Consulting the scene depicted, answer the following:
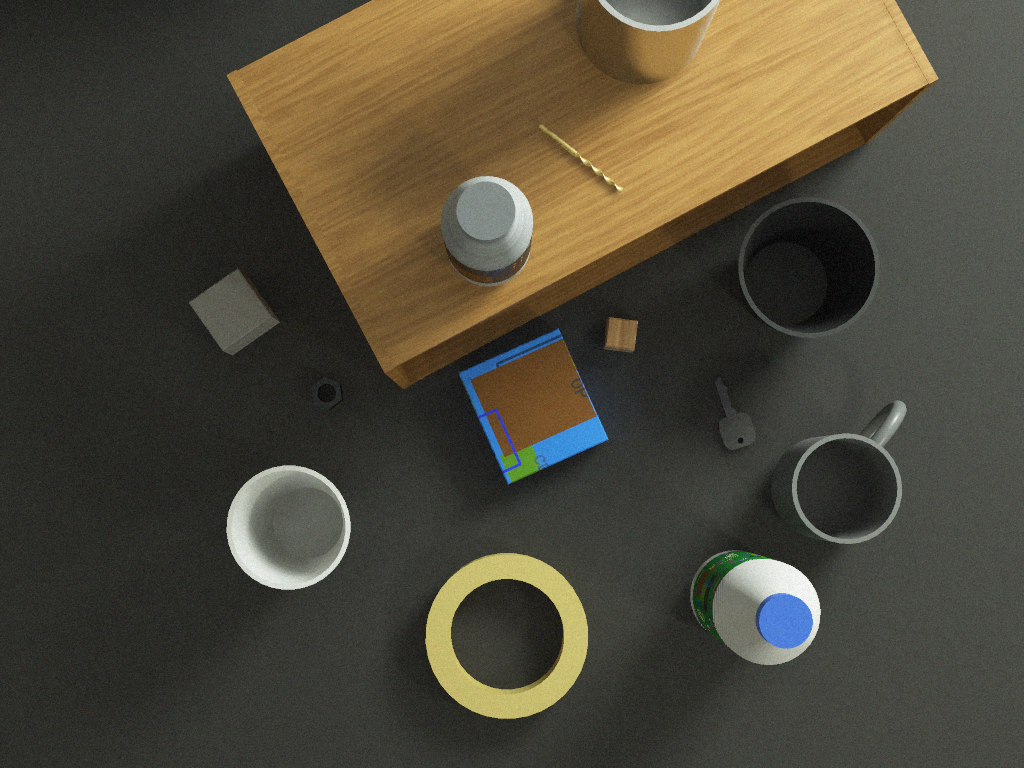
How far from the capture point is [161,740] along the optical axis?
106.4 cm

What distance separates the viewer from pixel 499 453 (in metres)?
1.047

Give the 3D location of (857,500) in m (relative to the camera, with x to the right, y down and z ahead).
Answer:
(0.235, 0.079, 1.071)

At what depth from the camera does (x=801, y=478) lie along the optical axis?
3.516ft

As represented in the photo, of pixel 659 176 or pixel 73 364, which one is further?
pixel 73 364

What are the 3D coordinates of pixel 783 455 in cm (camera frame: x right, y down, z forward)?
(18.4, 4.9, 107.2)

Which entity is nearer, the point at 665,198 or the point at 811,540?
the point at 665,198

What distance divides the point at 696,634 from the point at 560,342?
0.718ft

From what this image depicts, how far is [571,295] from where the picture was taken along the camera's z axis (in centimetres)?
107.6

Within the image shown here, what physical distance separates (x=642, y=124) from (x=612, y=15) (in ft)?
0.382

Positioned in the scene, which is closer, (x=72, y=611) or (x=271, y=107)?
(x=271, y=107)

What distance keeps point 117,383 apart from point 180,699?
0.717 ft

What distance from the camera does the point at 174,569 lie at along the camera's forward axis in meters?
1.071

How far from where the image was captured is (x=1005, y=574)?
3.518 feet

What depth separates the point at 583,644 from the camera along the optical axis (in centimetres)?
104.5

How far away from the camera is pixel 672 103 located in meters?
0.920

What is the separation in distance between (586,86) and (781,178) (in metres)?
0.217
